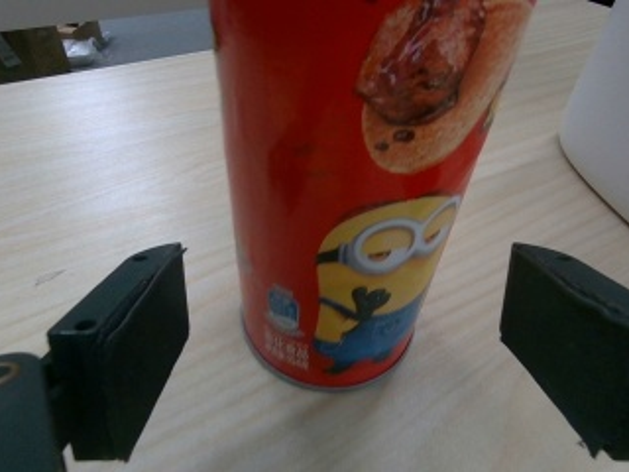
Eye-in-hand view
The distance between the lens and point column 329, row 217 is 0.094 m.
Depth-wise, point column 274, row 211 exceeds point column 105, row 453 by 0.033 m.
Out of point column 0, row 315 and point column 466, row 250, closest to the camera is point column 0, row 315.
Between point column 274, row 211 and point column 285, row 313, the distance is 0.038 m.
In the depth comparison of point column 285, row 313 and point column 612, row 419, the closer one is point column 612, row 419.
